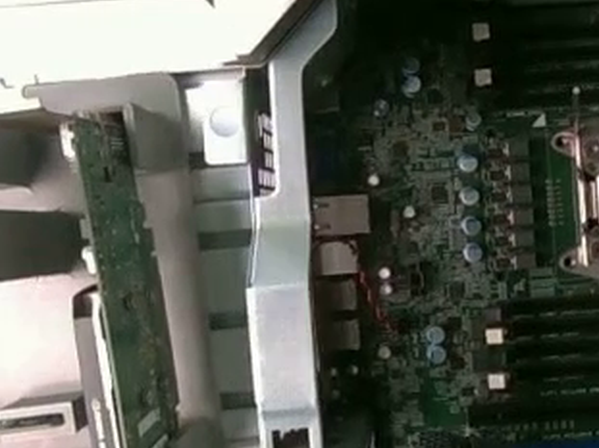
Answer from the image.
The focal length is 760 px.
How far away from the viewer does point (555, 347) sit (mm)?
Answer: 338 millimeters
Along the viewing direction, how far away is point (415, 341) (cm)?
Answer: 34.9 centimeters
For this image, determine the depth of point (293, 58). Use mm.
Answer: 220 millimeters
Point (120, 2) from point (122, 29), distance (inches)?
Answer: 0.5 inches
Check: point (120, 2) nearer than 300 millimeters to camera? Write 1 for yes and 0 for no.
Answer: 0
